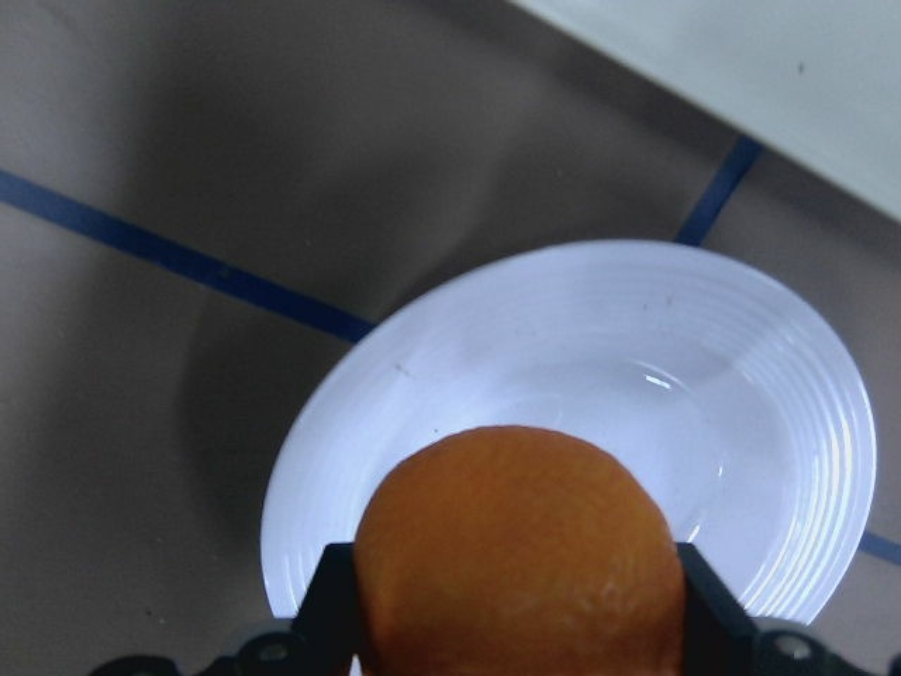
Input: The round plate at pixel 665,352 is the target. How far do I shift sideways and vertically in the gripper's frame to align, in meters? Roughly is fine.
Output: 0.06 m to the right / 0.05 m up
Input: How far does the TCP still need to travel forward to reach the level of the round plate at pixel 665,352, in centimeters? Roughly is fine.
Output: around 7 cm
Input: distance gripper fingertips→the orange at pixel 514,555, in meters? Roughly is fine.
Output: around 0.03 m
